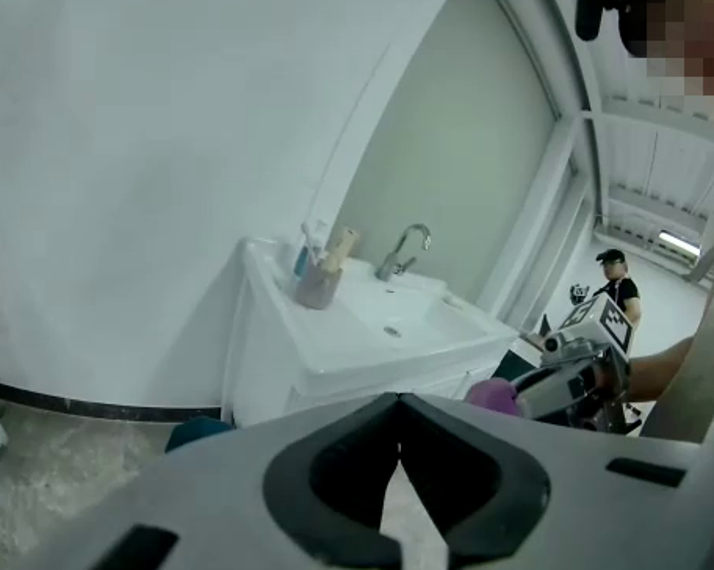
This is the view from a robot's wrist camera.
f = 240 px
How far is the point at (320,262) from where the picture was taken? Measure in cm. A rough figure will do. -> approximately 52 cm
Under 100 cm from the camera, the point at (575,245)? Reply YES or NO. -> NO
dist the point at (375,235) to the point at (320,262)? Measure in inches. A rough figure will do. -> approximately 22 in
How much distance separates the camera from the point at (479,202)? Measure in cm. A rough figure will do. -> approximately 129 cm
